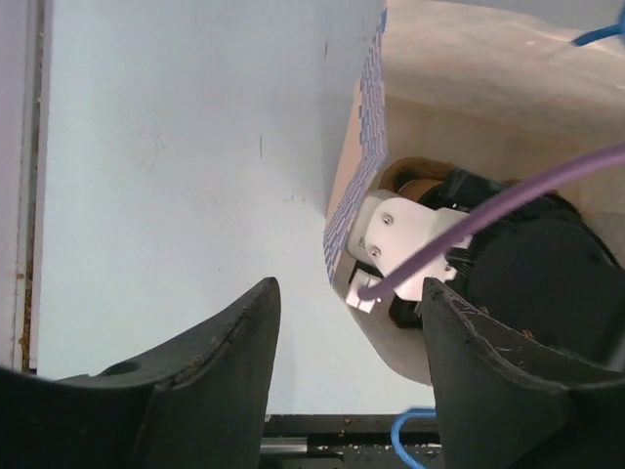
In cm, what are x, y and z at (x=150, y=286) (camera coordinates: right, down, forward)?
(-18.5, 6.0, 50.4)

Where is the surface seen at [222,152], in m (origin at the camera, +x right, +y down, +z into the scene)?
(-0.104, -0.096, 0.505)

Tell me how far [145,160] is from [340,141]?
227 millimetres

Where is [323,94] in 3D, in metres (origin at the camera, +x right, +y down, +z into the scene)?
(0.015, -0.168, 0.503)

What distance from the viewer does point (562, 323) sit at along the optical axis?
0.145 metres

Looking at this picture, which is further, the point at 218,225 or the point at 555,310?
the point at 218,225

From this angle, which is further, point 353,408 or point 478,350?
point 353,408

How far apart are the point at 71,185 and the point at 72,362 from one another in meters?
0.202

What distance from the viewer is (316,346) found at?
1.629 ft

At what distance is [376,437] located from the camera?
49.2 centimetres

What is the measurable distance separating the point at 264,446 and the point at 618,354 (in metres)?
0.447

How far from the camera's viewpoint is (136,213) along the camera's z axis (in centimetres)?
50.6

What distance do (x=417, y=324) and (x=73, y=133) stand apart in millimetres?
449

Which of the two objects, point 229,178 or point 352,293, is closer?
point 352,293

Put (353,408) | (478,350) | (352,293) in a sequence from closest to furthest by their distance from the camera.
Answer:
(478,350), (352,293), (353,408)

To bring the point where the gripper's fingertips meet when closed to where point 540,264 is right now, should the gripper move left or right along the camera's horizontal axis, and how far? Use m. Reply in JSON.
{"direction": "right", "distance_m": 0.078}

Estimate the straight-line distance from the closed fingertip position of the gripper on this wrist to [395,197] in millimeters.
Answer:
93

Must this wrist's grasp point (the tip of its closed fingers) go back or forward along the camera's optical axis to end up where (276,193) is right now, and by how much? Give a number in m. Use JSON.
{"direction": "forward", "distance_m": 0.353}

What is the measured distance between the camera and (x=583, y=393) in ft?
0.137

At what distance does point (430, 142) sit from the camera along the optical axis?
1.592 ft

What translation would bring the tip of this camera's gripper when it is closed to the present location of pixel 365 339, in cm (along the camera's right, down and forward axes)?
(5.0, 10.7, 34.7)

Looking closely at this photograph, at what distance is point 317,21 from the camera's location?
1.660 feet

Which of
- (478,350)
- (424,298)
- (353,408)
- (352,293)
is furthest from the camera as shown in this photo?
(353,408)

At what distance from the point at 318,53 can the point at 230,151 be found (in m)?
0.158

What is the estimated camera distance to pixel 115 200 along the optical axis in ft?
1.665

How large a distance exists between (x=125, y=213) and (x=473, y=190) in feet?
1.313

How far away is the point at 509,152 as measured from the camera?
47.0 centimetres
